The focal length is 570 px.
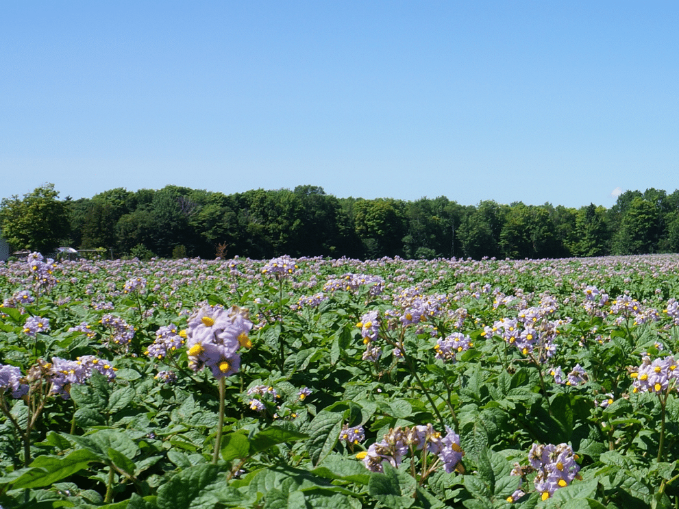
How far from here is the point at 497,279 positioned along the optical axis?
14424mm

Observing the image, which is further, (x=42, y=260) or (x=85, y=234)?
(x=85, y=234)

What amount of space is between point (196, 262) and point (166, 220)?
50.2 m

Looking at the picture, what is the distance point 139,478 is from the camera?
1864 mm

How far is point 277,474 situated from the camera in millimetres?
1433

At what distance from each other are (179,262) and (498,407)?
48.4ft

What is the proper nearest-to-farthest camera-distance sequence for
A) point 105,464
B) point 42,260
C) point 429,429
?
point 105,464
point 429,429
point 42,260

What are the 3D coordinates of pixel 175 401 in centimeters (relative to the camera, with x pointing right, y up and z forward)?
(-81, -73, 283)

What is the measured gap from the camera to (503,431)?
2.49 meters

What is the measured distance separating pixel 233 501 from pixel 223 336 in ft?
1.32

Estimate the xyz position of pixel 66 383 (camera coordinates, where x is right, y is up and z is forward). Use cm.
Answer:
(-115, -54, 239)

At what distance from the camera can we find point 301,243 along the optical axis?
238 feet

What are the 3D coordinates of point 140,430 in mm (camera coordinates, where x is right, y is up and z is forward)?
(-729, -646, 2091)

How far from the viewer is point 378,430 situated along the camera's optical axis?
91.8 inches

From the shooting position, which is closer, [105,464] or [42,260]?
[105,464]

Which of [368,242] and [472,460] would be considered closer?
[472,460]

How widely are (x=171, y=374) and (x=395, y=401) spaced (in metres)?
1.42

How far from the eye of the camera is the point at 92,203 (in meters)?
77.4

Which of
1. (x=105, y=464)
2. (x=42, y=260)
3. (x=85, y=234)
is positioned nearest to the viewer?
(x=105, y=464)

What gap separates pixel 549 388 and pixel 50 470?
2.30 m

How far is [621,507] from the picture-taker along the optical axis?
196 cm

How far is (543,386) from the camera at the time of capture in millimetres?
2821

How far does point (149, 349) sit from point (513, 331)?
2.13 m
